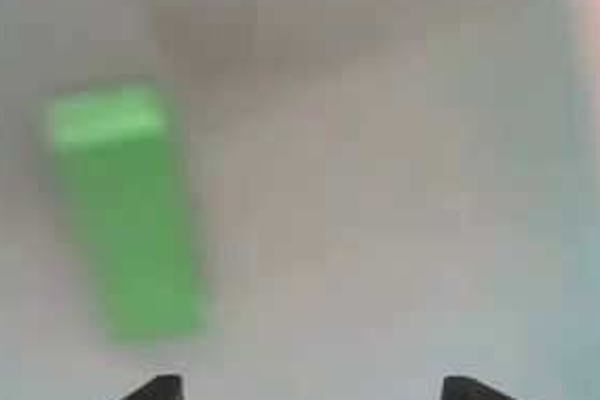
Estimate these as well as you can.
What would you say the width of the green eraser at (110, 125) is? 2.4 centimeters wide.
